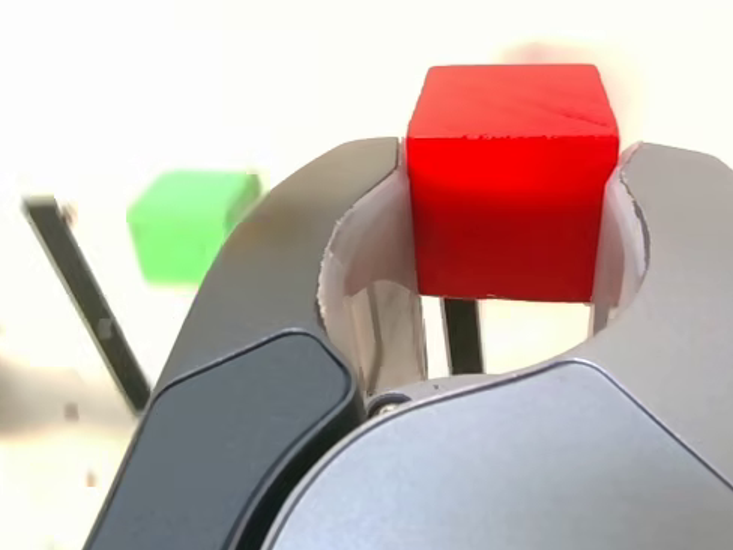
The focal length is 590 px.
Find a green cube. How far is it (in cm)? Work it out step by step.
Pixel: (182, 220)
Endpoints: (144, 275), (216, 171)
Apparent size = √((216 - 144)² + (275 - 171)²) = 126 px
Actual size ≈ 4.9 cm
Depth = focal length × actual size / apparent size = 590 × 4.9 / 126 = 22.9 cm
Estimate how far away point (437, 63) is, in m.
0.212
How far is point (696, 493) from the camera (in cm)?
5.0
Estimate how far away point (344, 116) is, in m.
0.228
